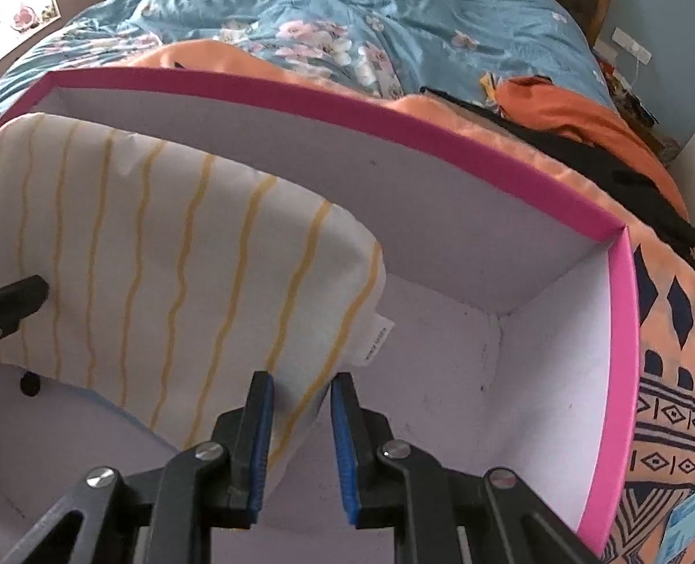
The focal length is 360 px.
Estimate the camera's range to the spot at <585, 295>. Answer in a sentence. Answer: From the viewpoint of this photo, the spot at <585, 295> is 4.5 in away.
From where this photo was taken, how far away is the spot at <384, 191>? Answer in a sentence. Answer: From where the picture was taken, the spot at <384, 191> is about 5.3 in away.
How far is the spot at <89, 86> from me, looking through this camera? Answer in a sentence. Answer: The depth of the spot at <89, 86> is 4.8 in.
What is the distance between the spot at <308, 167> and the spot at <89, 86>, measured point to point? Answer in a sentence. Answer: From the spot at <308, 167> to the spot at <89, 86> it is 4.8 in.
